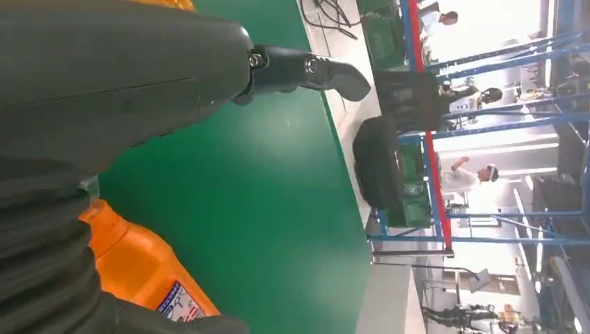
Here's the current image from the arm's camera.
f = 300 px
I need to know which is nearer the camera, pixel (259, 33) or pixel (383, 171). Pixel (259, 33)
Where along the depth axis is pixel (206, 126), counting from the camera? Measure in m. 0.351 m
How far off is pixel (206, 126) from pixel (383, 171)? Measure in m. 0.620 m
